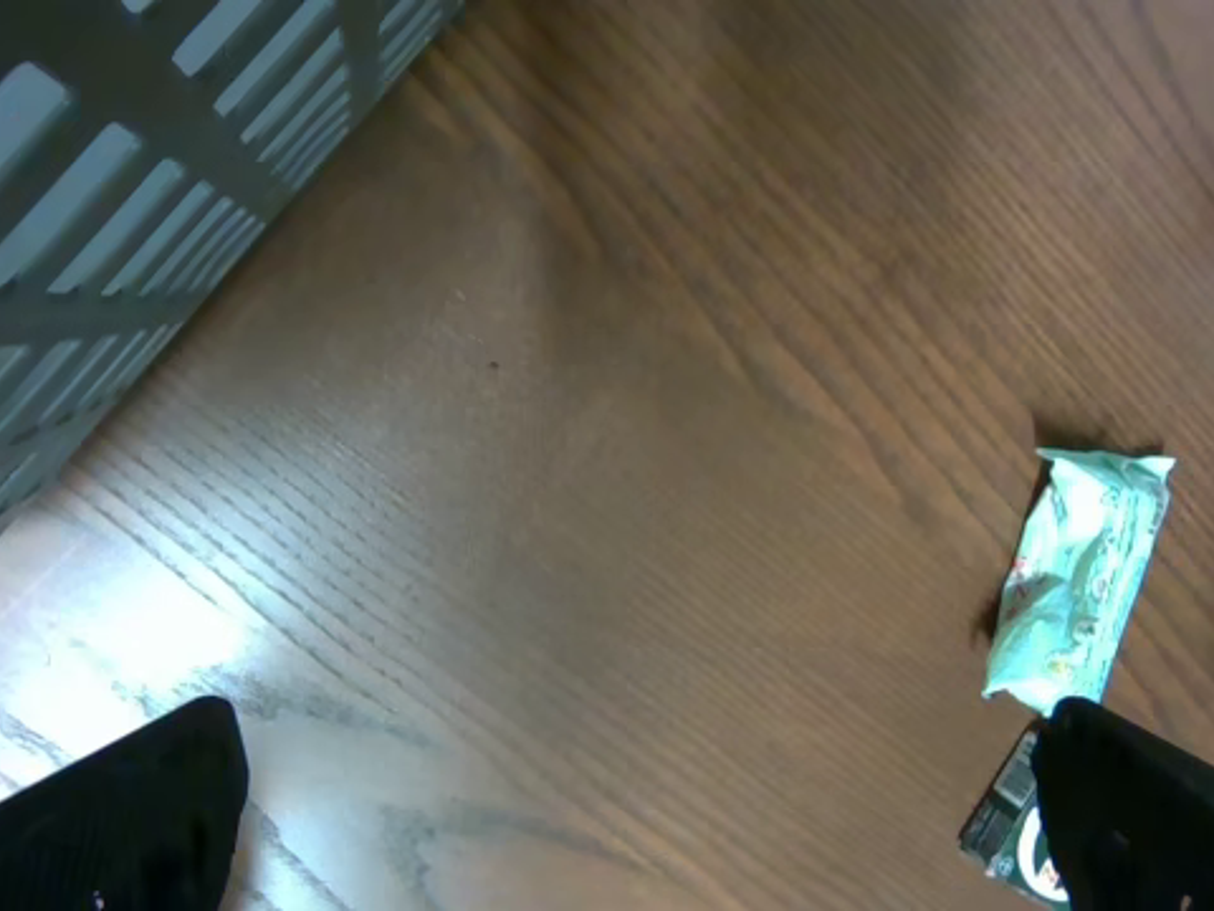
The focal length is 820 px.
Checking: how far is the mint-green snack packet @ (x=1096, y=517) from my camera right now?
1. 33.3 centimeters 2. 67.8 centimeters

1

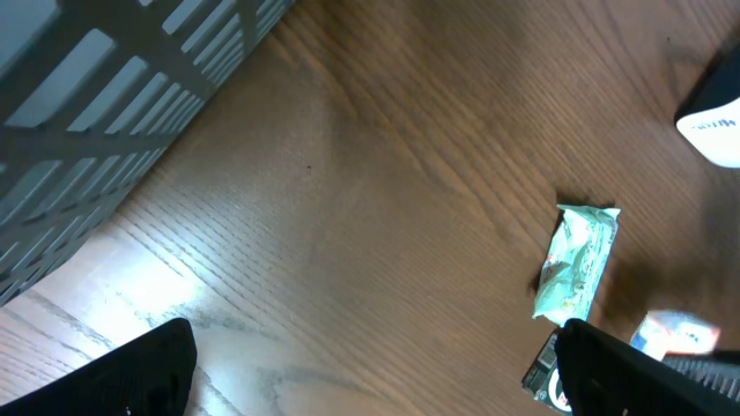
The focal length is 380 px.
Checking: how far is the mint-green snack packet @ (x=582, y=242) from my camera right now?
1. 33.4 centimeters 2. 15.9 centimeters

1

